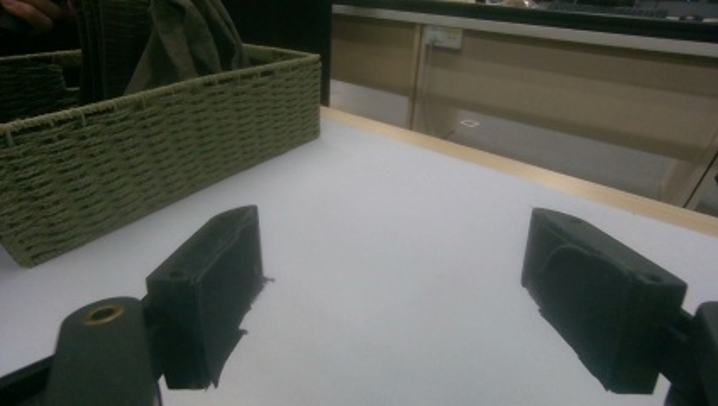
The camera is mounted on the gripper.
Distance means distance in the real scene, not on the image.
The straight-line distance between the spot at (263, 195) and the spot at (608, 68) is 143.4 centimeters.
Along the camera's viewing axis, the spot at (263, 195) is 41.7 centimeters out.
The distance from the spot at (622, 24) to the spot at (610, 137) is 42.7 centimeters.
